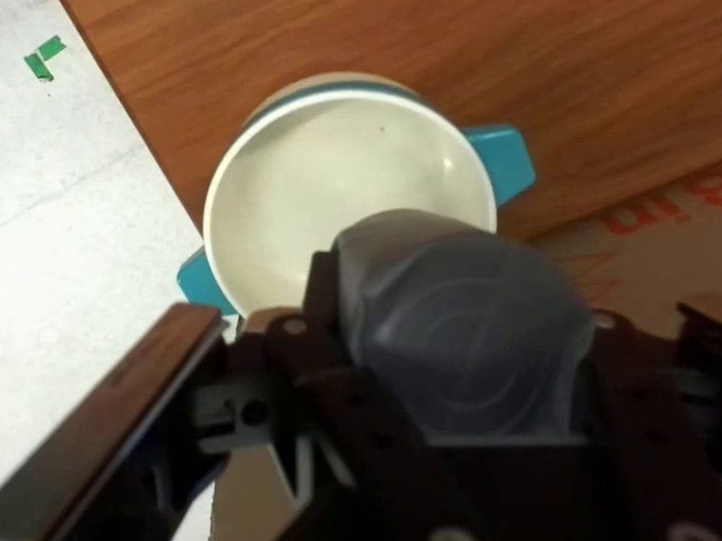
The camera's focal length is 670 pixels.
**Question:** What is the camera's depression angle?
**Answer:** 58 deg

